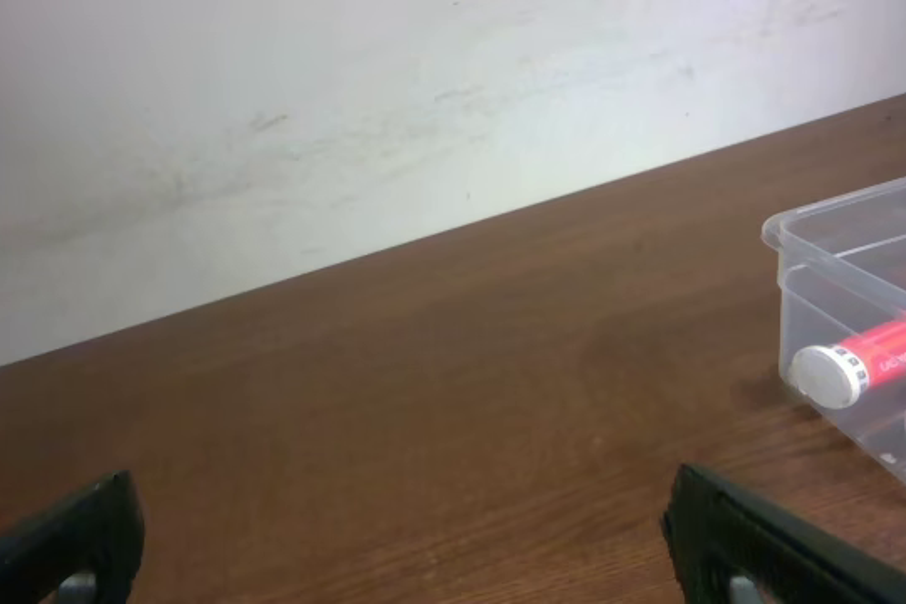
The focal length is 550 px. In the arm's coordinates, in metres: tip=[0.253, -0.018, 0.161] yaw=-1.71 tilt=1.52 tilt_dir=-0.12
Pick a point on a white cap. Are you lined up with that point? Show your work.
White cap: pixel (827, 374)
Where the gripper would land if it went straight down: below the image
Offset right in the image ≈ 0.187 m
Offset up in the image ≈ 0.159 m
Image right, in the arm's axes = (cos(yaw), sin(yaw)) = (cos(-1.71), sin(-1.71)) = (-0.139, -0.990)
Image up, in the arm's axes = (-sin(yaw), cos(yaw)) = (0.990, -0.139)
Move = offset right * image right + offset up * image up = 0.187 * (-0.139, -0.990) + 0.159 * (0.990, -0.139) = (0.131, -0.207) m
Goal = tip + move = (0.253, -0.018) + (0.131, -0.207) = (0.384, -0.225) m
Distance to move = sqrt(0.131^2 + (-0.207)^2) = 0.245 m
Lined up (within 0.02 m)? 0.245 >= 0.02, so no
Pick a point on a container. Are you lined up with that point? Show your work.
Container: pixel (861, 242)
Where the gripper would land if it went straight down: below the image
Offset right in the image ≈ 0.225 m
Offset up in the image ≈ 0.202 m
Image right, in the arm's axes = (cos(yaw), sin(yaw)) = (cos(-1.71), sin(-1.71)) = (-0.139, -0.990)
Image up, in the arm's axes = (-sin(yaw), cos(yaw)) = (0.990, -0.139)
Move = offset right * image right + offset up * image up = 0.225 * (-0.139, -0.990) + 0.202 * (0.990, -0.139) = (0.169, -0.251) m
Goal = tip + move = (0.253, -0.018) + (0.169, -0.251) = (0.422, -0.269) m
Distance to move = sqrt(0.169^2 + (-0.251)^2) = 0.303 m
Lined up (within 0.02 m)? 0.303 >= 0.02, so no
